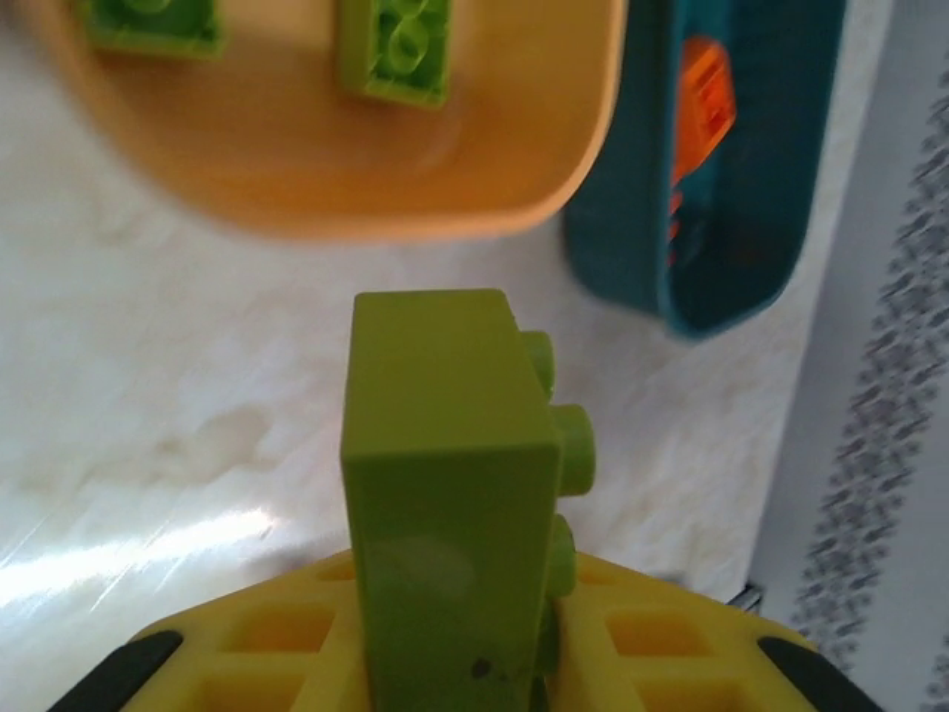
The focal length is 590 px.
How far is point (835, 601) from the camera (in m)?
0.65
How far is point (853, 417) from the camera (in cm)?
62.1
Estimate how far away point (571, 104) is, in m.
0.20
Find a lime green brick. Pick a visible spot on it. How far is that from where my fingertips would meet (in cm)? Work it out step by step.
Where the fingertips would meet: pixel (469, 574), depth ≈ 9.4 cm
Lime green brick: pixel (460, 453), depth ≈ 5.3 cm
Forward = object depth − fingertip depth = 5.3 − 9.4 = -4.1 cm
Right of the fingertips ≈ -0.1 cm
Down from the fingertips ≈ -2.6 cm
Total distance = √(forward² + right² + down²) = √((-4.1)² + (-0.1)² + (-2.6)²) = 4.9 cm
